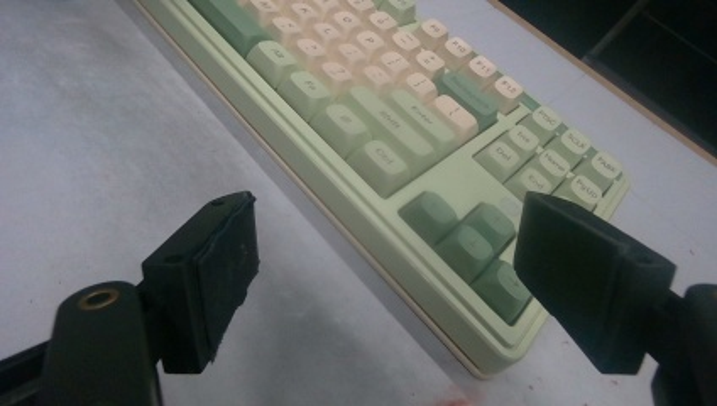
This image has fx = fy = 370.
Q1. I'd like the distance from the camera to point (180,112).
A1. Point (180,112) sits about 0.16 m away.

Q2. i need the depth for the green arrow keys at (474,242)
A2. The camera is 0.14 m from the green arrow keys at (474,242).

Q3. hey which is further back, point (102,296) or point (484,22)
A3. It would be point (484,22).

